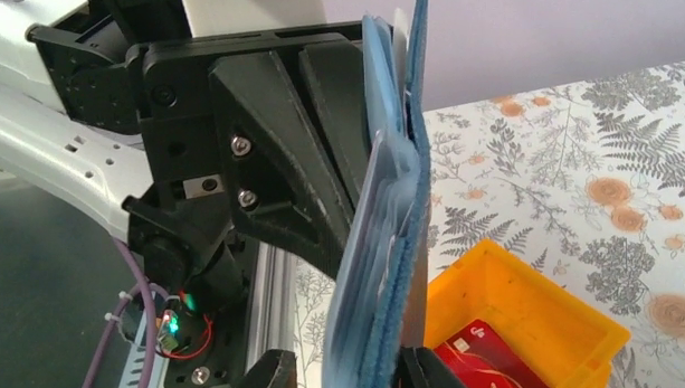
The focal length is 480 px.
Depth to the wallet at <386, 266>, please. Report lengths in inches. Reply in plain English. The wallet at <386, 266> sits 3.3 in from the camera.
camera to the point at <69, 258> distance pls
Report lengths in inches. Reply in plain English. The z-distance from the camera to the point at <69, 258> is 22.4 in.
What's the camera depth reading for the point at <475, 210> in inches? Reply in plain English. In this image, the depth of the point at <475, 210> is roughly 19.7 in.
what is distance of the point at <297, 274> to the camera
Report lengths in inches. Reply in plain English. Relative to the camera, the point at <297, 274> sits at a depth of 19.2 in.
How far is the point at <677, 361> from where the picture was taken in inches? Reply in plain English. Along the camera's viewing axis, the point at <677, 361> is 13.8 in out.
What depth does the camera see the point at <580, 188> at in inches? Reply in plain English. The range from the camera to the point at <580, 188> is 19.4 in.
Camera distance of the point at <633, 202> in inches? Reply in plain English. Seen from the camera, the point at <633, 202> lies at a depth of 18.3 in.
